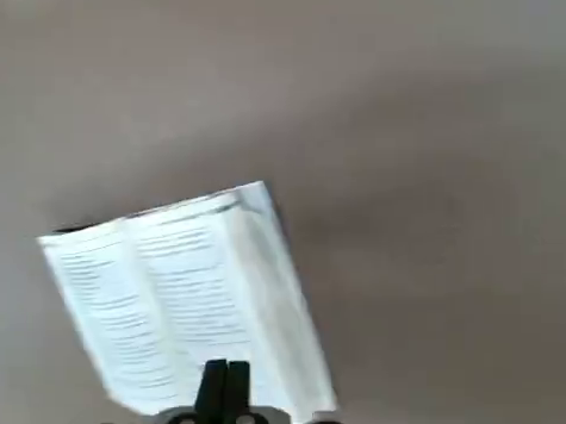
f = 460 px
distance from camera to the book at x=182, y=288? Tell me briefly.
Answer:
The camera is separated from the book at x=182, y=288 by 17.6 in.
9.6 in: is point x=242, y=287 farther than that from the camera?
Answer:
Yes.
Depth estimate for point x=43, y=212, please. Tell me briefly.
Answer:
From where the picture was taken, point x=43, y=212 is about 22.5 in away.
